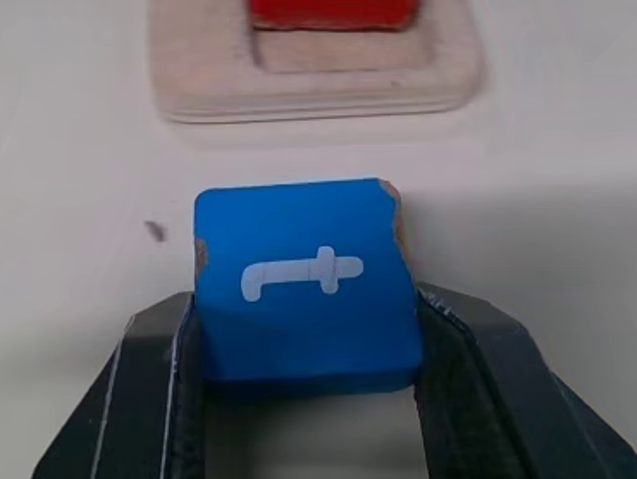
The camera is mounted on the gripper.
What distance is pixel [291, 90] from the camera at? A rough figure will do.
About 5 inches.
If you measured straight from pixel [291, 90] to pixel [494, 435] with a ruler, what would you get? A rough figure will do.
About 3 inches.
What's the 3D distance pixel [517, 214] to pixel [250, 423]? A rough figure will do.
About 2 inches.
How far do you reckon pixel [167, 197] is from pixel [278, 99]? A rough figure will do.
About 1 inch.
